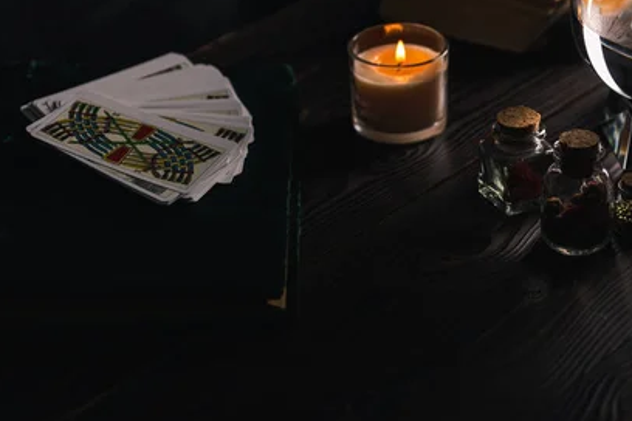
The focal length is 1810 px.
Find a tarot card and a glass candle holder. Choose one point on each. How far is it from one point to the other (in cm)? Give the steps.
Tarot card: pixel (133, 143), depth ≈ 104.9 cm
Glass candle holder: pixel (398, 82), depth ≈ 109.9 cm
Difference across the image ≈ 15.6 cm
Depth difference = 109.9 - 104.9 = 5.0 cm
Distance = √(difference across the image² + depth difference²) = √(15.6² + 5.0²) = 16.4 cm
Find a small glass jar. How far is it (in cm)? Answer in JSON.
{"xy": [577, 195], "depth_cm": 100.9}
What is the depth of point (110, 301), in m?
0.959
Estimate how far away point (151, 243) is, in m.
0.984
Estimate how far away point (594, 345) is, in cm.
95.6
